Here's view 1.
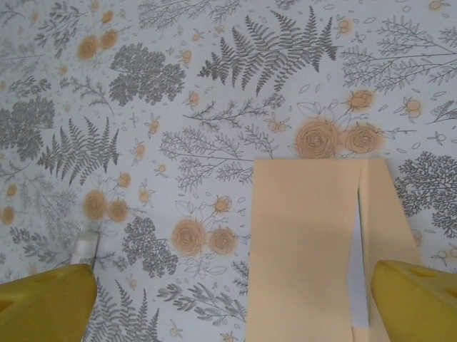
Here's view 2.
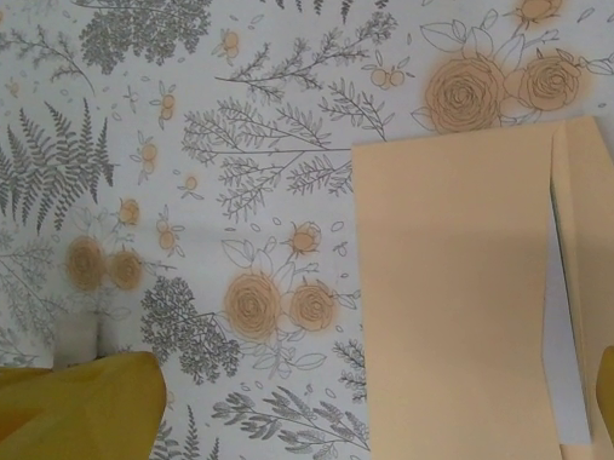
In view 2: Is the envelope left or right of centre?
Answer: Right.
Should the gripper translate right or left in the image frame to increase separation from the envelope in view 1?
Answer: Left.
